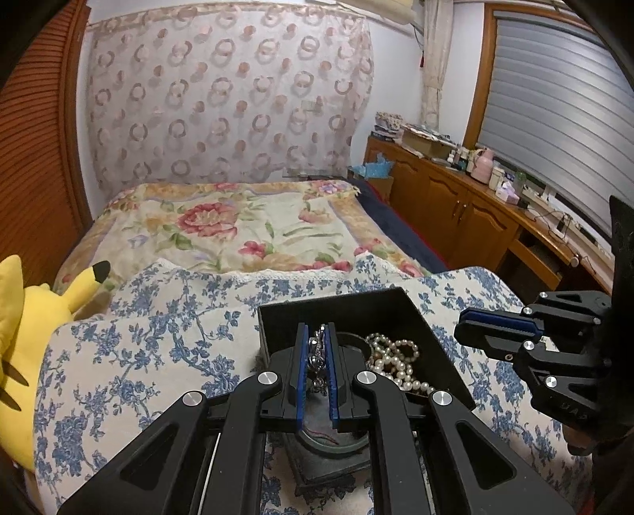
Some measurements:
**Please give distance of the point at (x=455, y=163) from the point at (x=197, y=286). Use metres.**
around 1.787 m

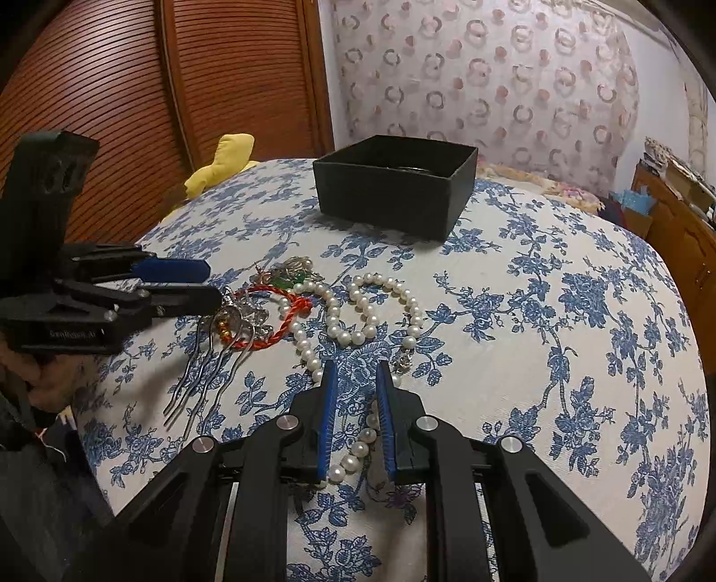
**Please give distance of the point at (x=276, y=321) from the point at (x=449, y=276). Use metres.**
around 0.123 m

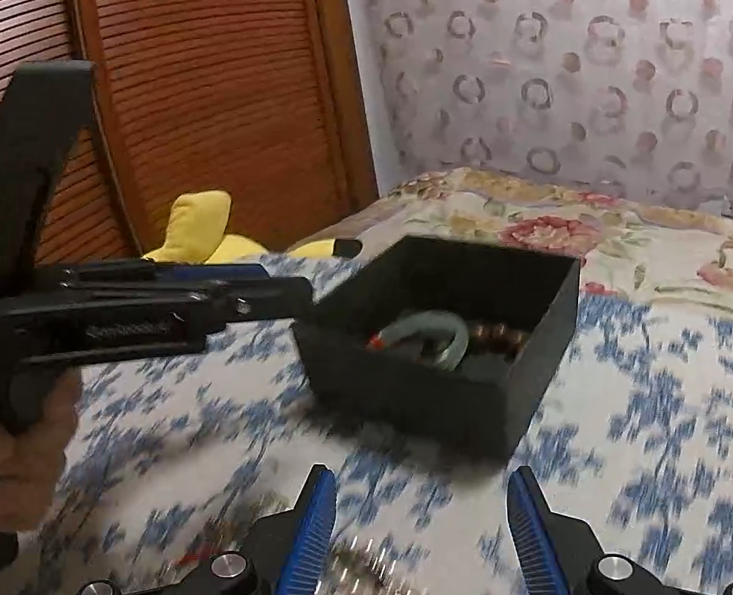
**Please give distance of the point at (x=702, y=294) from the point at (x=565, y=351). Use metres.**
around 0.749 m

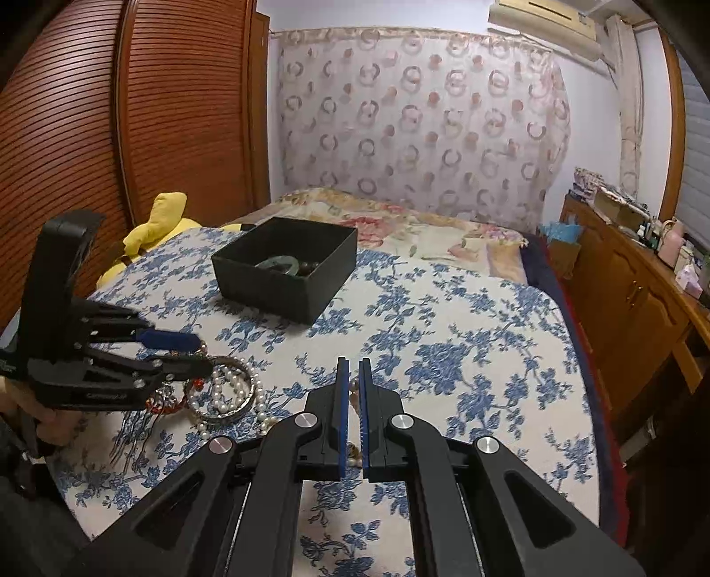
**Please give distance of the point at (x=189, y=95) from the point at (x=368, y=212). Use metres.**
around 1.047 m

